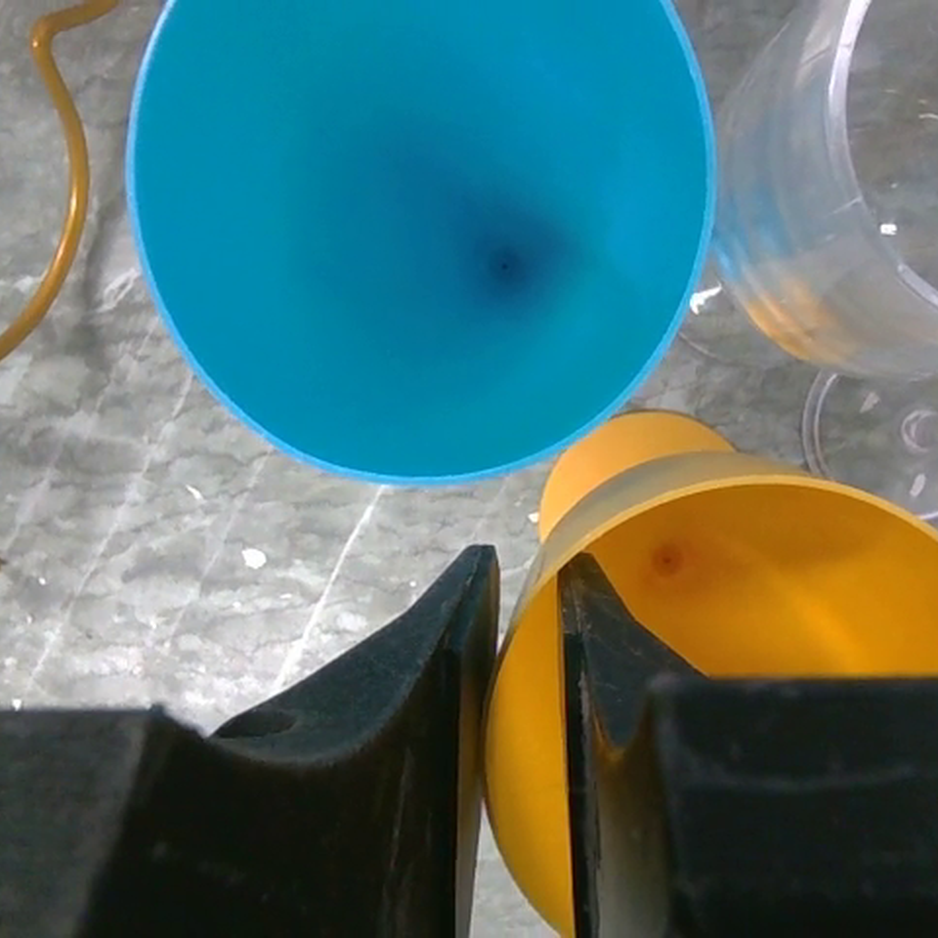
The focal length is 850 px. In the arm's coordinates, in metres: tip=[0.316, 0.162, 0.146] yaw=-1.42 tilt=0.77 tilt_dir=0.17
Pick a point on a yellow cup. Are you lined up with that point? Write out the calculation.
Yellow cup: at (778, 571)
Going straight down, the gripper lands at: (553, 483)
Error right in the picture: about 0.050 m
Error up in the picture: about -0.006 m
Picture right, in the arm's axes = (cos(yaw), sin(yaw)) = (cos(-1.42), sin(-1.42)) = (0.150, -0.989)
Picture up, in the arm's axes = (-sin(yaw), cos(yaw)) = (0.989, 0.150)
Move = error right * picture right + error up * picture up = 0.050 * (0.150, -0.989) + (-0.006) * (0.989, 0.150) = (0.002, -0.050) m
Goal = tip + move = (0.316, 0.162) + (0.002, -0.050) = (0.318, 0.112) m
Distance to move = sqrt(0.002^2 + (-0.050)^2) = 0.050 m
Lined up (within 0.02 m)? 0.050 >= 0.02, so no
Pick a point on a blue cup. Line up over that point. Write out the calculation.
Blue cup: at (421, 167)
Going straight down, the gripper lands at: (553, 483)
Error right in the picture: about -0.026 m
Error up in the picture: about 0.080 m
Picture right, in the arm's axes = (cos(yaw), sin(yaw)) = (cos(-1.42), sin(-1.42)) = (0.150, -0.989)
Picture up, in the arm's axes = (-sin(yaw), cos(yaw)) = (0.989, 0.150)
Move = error right * picture right + error up * picture up = -0.026 * (0.150, -0.989) + 0.080 * (0.989, 0.150) = (0.075, 0.038) m
Goal = tip + move = (0.316, 0.162) + (0.075, 0.038) = (0.391, 0.200) m
Distance to move = sqrt(0.075^2 + 0.038^2) = 0.084 m
Lined up before the move (within 0.02 m)? 0.084 >= 0.02, so no
